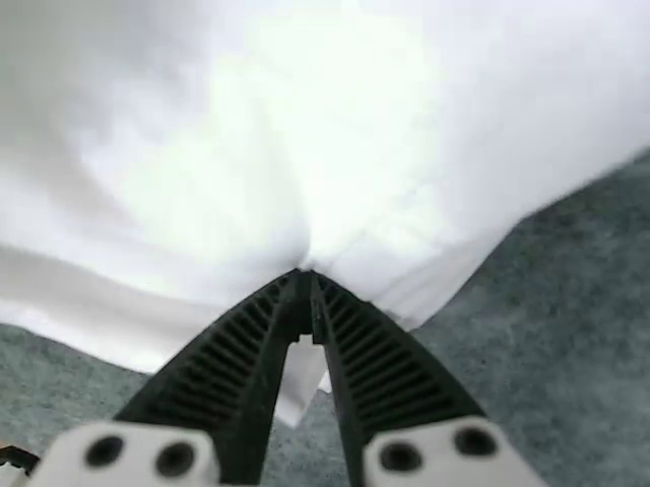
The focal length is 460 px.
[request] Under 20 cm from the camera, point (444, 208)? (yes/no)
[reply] yes
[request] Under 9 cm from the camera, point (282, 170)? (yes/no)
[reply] no
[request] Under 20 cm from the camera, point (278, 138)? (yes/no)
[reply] yes
